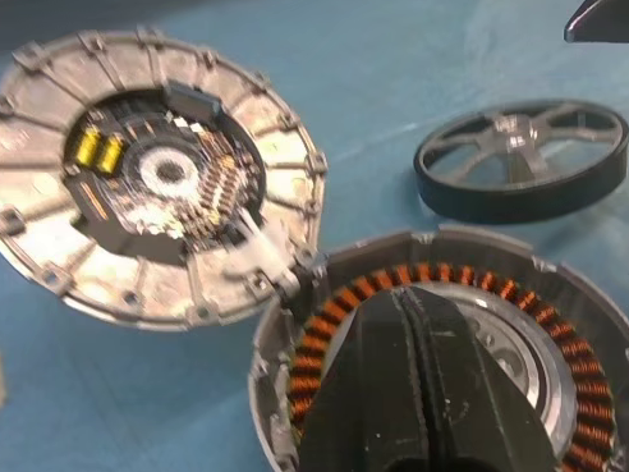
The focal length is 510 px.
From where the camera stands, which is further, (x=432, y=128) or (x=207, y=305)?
(x=432, y=128)

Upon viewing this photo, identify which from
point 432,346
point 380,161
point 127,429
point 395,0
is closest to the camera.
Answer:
point 432,346

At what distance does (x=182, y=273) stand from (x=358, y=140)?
16.2 centimetres

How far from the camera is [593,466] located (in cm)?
10.2

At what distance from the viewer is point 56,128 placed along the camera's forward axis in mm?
134

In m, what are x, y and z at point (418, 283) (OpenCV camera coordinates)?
(0.030, 0.014, 0.143)

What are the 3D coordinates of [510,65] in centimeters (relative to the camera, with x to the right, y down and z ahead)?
(13.3, -11.5, 33.8)

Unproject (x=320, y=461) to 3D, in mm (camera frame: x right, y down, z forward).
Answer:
(1, 27, 59)

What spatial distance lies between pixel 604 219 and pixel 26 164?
213 millimetres

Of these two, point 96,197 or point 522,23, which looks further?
point 522,23

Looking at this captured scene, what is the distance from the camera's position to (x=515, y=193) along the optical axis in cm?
17.8

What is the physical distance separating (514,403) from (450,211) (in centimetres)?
13.7

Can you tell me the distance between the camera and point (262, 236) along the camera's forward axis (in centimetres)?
14.2

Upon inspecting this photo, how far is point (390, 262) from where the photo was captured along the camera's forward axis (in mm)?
150

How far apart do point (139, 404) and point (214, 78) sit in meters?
0.103

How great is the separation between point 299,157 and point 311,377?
7.1 cm

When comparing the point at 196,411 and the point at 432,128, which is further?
the point at 432,128

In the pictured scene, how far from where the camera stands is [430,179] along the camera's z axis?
0.200 m

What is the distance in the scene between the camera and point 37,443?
14.6cm

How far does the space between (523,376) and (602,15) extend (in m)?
0.128

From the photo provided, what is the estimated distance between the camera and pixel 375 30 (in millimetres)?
399

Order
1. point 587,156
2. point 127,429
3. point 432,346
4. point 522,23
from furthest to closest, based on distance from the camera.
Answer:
point 522,23 → point 587,156 → point 127,429 → point 432,346

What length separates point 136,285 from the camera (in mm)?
123
